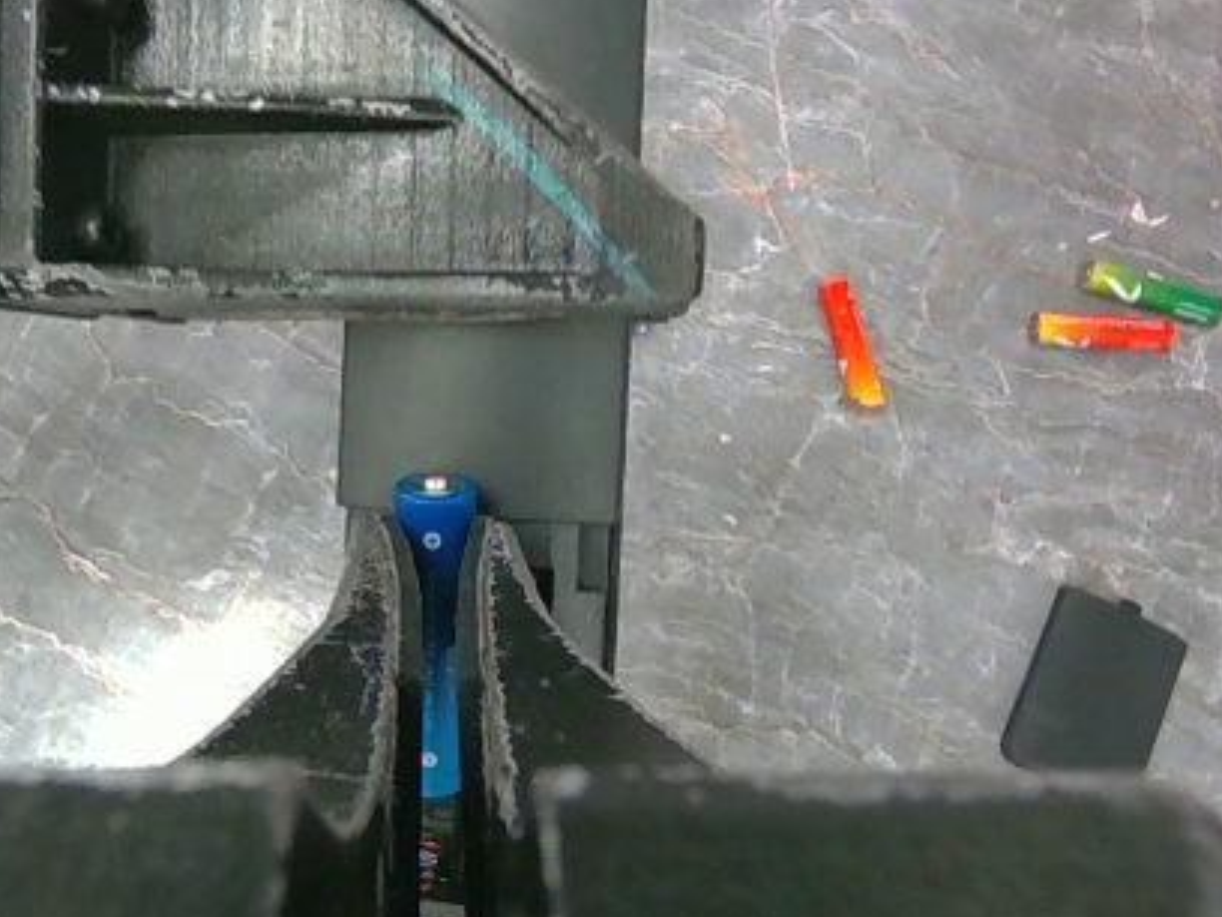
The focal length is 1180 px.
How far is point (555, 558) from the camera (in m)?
0.154
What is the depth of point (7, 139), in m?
0.136
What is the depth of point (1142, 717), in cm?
33.7
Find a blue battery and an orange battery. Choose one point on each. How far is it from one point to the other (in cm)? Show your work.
Blue battery: at (435, 504), depth ≈ 14.3 cm
Orange battery: at (840, 304), depth ≈ 37.5 cm
Difference across the image ≈ 13.3 cm
Depth difference = 37.5 - 14.3 = 23.2 cm
Distance = √(difference across the image² + depth difference²) = √(13.3² + 23.2²) = 26.7 cm
